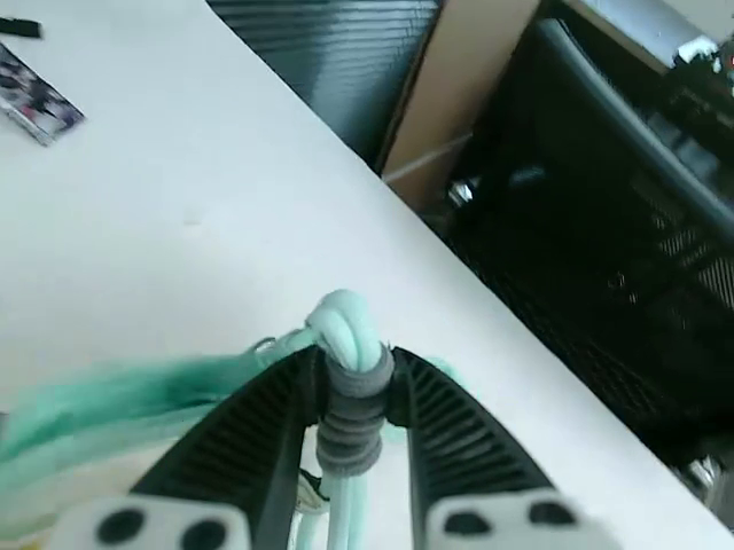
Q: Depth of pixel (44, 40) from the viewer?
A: About 49.0 cm.
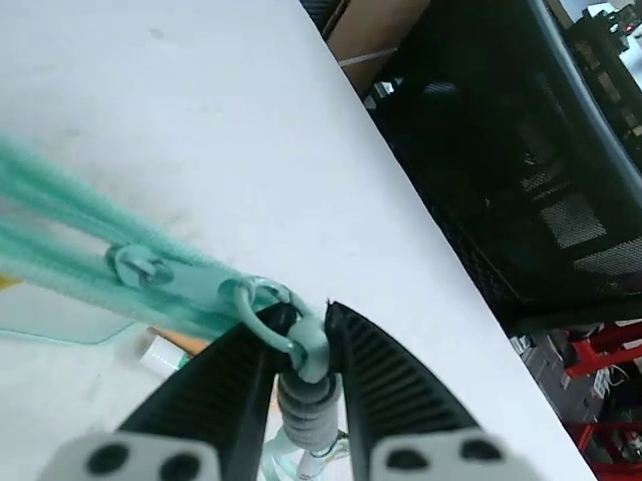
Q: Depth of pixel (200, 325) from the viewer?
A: About 13.2 cm.
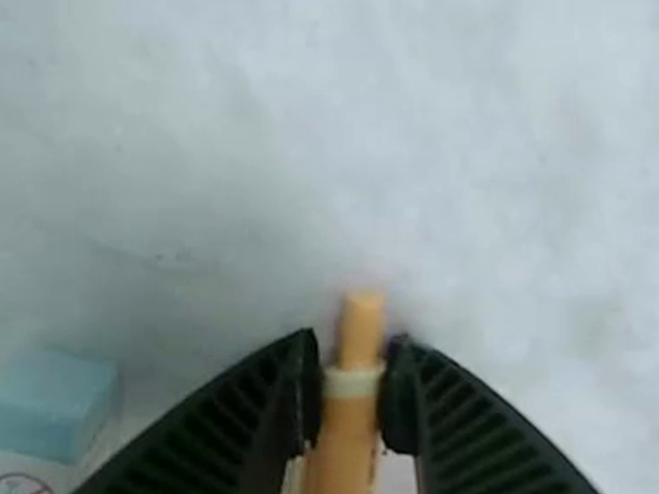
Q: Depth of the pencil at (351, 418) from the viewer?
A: About 12.8 cm.
